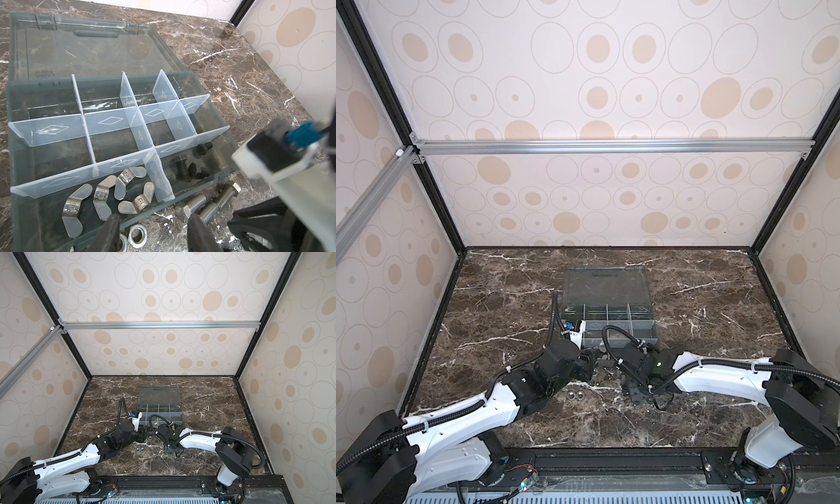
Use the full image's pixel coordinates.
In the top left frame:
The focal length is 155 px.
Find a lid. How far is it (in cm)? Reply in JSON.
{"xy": [87, 54], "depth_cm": 31.6}
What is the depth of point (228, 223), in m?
0.209
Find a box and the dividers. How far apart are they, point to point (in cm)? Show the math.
Box: pixel (35, 228), depth ≈ 16.8 cm
Dividers: pixel (110, 121), depth ≈ 22.3 cm
Offset in the image plane ≈ 13.2 cm
Depth offset = 22.3 − 16.8 = 5.5 cm
Distance = √(offset in the image plane² + depth offset²) = √(13.2² + 5.5²) = 14.3 cm
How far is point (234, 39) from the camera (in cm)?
56.8
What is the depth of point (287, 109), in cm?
45.0
